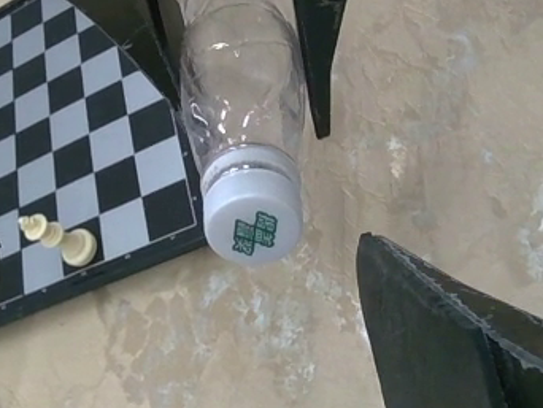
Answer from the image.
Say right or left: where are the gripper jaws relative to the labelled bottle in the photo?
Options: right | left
left
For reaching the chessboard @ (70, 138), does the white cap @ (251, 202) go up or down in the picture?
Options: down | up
up
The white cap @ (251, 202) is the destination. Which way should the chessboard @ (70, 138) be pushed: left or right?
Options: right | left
right
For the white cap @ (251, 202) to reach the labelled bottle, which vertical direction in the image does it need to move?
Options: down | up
up
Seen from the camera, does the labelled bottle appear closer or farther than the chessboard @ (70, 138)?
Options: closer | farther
closer
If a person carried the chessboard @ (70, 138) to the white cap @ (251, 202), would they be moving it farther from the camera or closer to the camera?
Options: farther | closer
closer
